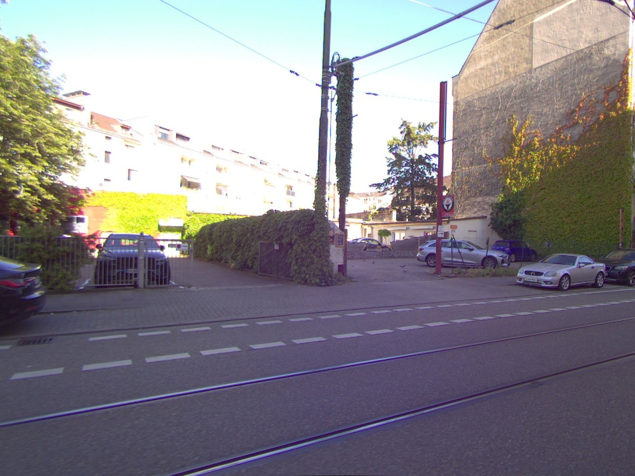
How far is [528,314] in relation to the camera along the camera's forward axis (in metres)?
8.25

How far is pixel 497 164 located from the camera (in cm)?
3173

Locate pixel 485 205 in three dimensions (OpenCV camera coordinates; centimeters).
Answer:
(1440, -269, 3270)

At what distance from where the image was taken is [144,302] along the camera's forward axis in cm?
921

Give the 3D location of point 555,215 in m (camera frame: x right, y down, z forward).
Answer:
(17.03, -1.52, 27.00)

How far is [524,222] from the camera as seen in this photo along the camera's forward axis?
29.3m

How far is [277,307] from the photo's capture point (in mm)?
9247

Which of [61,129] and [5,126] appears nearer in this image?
[5,126]

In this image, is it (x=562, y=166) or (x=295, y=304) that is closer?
(x=295, y=304)

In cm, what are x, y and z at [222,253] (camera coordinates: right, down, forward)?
(-522, 84, 2191)

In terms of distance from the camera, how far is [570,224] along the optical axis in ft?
85.8

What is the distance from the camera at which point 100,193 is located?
32.6 meters

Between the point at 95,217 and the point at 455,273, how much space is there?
28.8 m

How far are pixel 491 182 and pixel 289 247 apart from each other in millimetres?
24625

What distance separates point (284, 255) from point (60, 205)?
2335cm

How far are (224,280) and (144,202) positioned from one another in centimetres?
2357

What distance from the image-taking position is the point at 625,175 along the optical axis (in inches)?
920

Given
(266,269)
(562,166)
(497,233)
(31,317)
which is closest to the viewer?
(31,317)

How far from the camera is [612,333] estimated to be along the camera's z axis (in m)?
6.48

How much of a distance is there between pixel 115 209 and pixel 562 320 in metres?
33.6

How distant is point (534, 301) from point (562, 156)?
844 inches

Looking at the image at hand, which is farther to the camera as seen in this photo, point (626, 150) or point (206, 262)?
point (626, 150)

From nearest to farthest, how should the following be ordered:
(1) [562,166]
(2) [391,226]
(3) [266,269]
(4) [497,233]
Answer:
(3) [266,269]
(1) [562,166]
(4) [497,233]
(2) [391,226]
